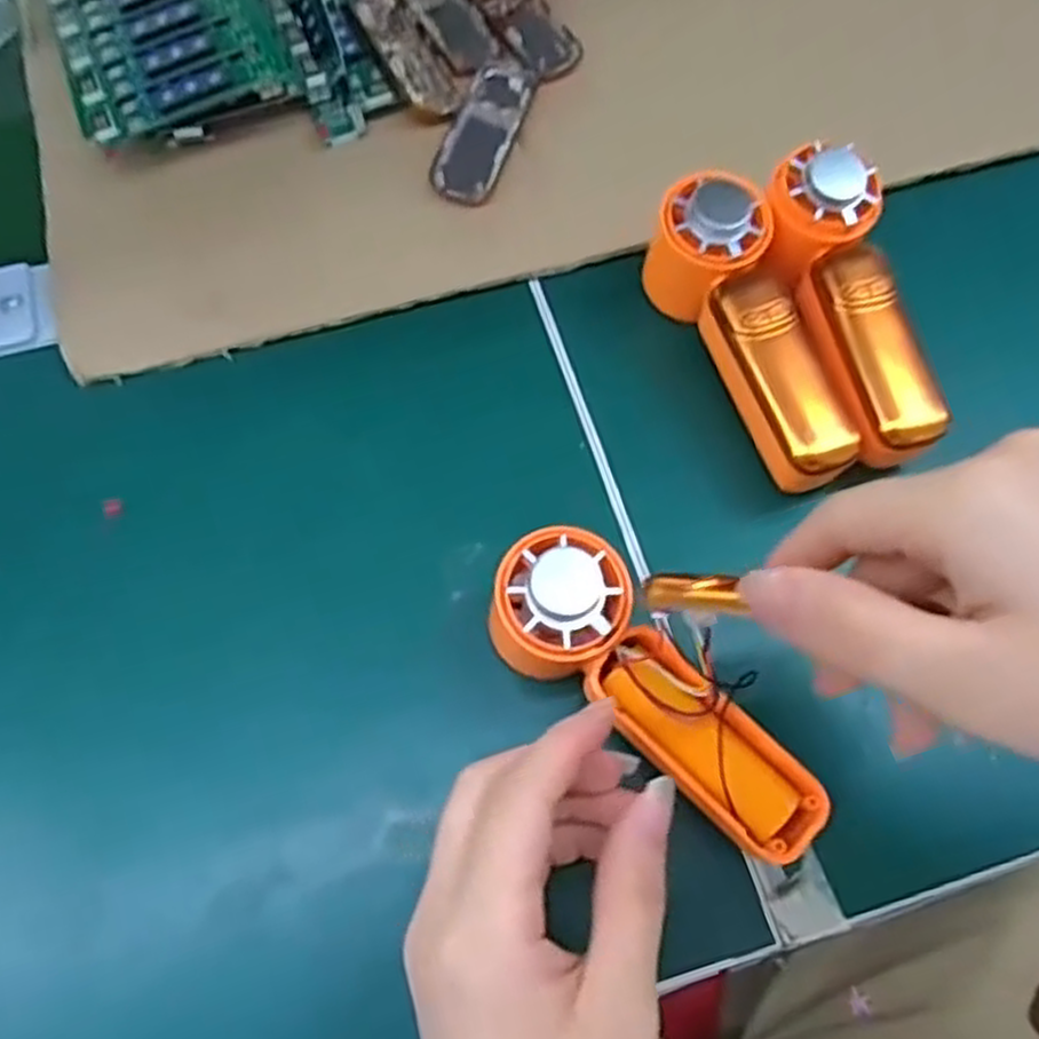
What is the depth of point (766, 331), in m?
0.32
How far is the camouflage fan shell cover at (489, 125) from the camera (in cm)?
39.7
